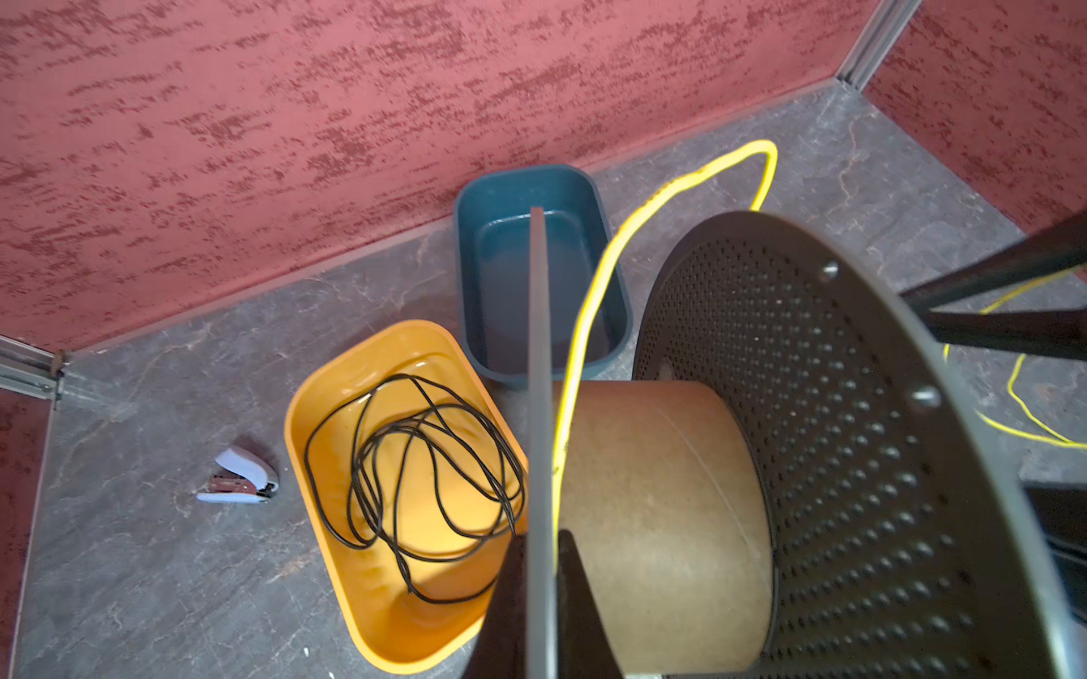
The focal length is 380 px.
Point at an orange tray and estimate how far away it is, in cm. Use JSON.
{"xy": [329, 546], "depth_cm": 29.3}
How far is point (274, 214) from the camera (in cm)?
43.5
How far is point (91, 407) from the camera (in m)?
0.422
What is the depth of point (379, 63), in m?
0.354
